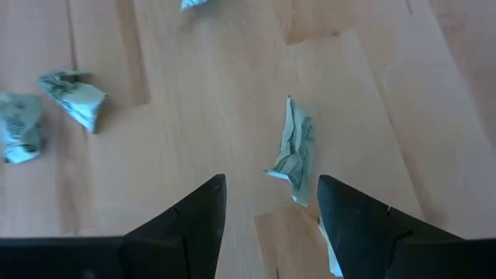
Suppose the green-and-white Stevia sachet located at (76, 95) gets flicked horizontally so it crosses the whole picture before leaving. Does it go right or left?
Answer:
right
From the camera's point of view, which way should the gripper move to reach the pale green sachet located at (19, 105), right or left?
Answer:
left
